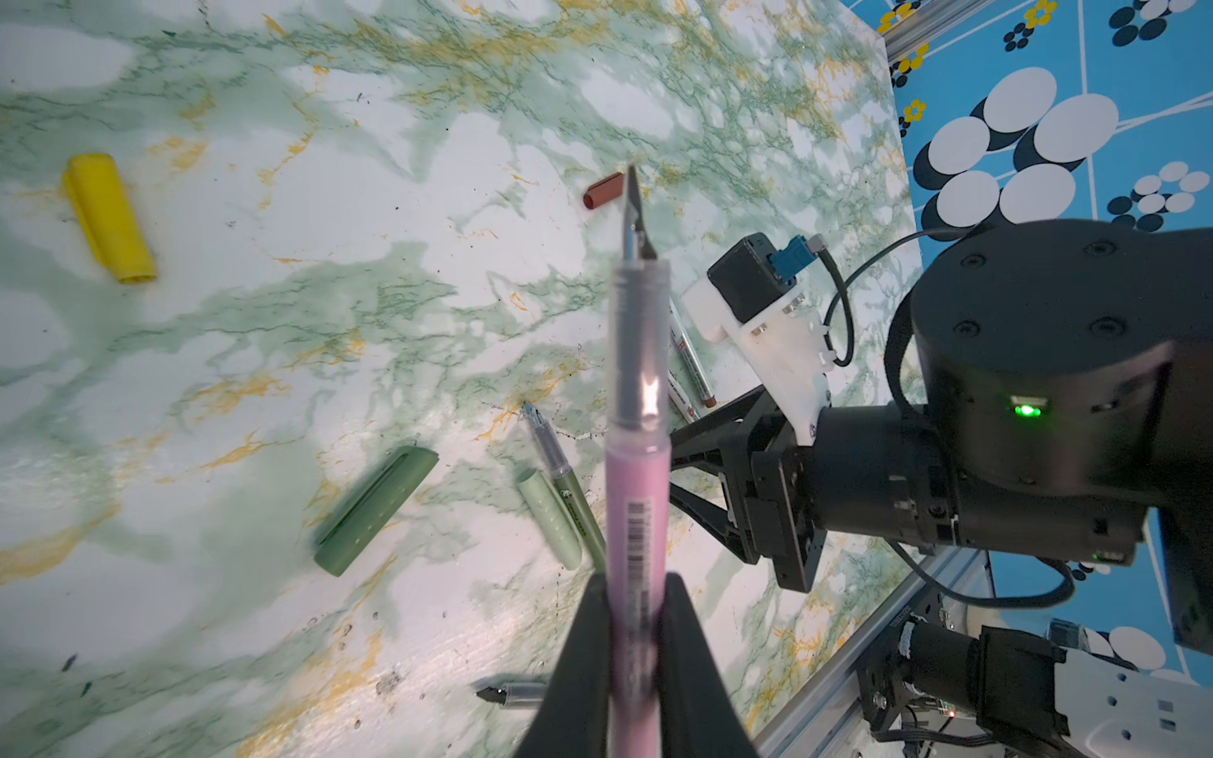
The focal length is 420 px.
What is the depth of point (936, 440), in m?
0.169
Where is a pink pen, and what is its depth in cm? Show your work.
Location: (637, 440)
Edge pixels: (606, 462), (669, 462)
Apparent span = 669 − 606 = 63 px
Actual span ≈ 1.1 cm
Distance = focal length × actual span / apparent span = 420 × 1.1 / 63 = 7.3 cm
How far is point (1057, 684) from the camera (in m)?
0.355
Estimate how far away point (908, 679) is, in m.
0.435
